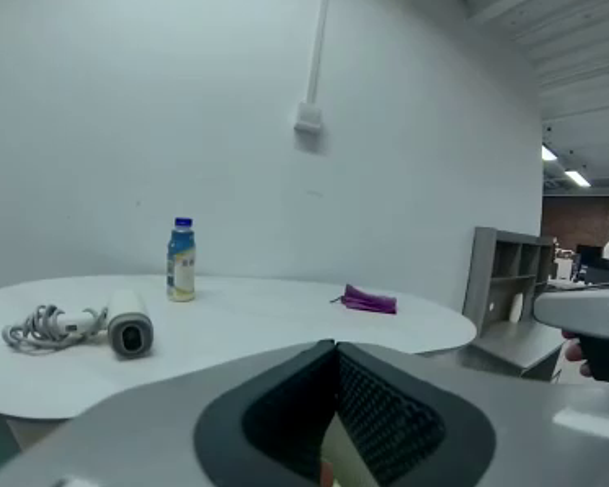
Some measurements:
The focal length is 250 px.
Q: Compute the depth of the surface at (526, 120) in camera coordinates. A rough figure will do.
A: I'd estimate 1533 mm.
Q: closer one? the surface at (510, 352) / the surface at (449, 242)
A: The surface at (510, 352) sits closer.
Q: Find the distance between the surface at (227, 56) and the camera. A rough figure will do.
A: About 923 mm.
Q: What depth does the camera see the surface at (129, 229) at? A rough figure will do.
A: That's 931 mm.
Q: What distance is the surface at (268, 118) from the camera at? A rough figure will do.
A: Somewhere near 1014 mm.
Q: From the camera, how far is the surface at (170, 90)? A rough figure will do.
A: Approximately 889 mm.
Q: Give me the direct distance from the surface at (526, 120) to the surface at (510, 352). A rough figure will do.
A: Roughly 1983 mm.
